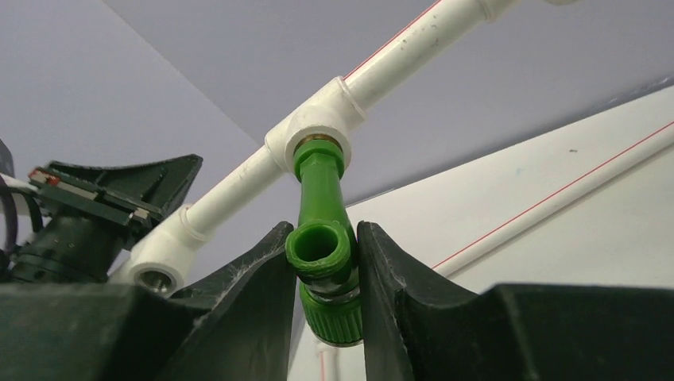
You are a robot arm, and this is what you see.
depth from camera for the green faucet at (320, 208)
about 5.3 inches
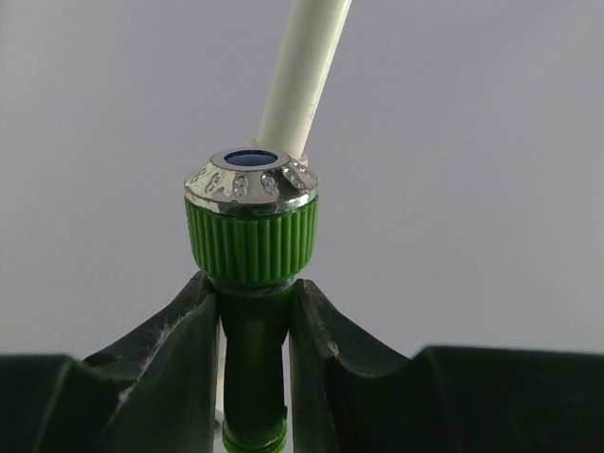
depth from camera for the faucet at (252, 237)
about 3.9 inches
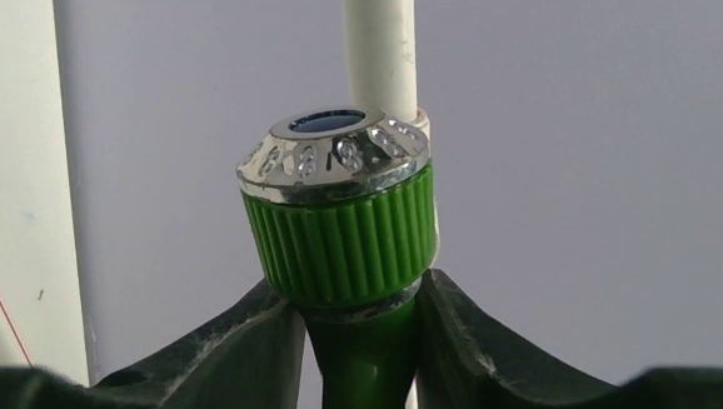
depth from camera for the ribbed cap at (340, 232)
about 3.8 inches
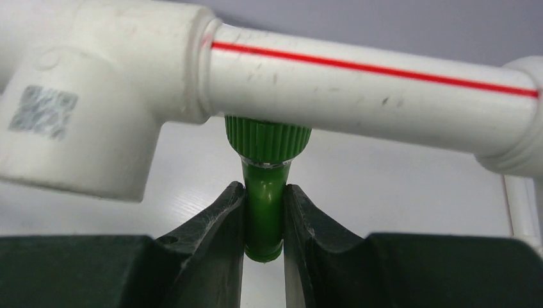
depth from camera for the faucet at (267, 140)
about 4.0 inches
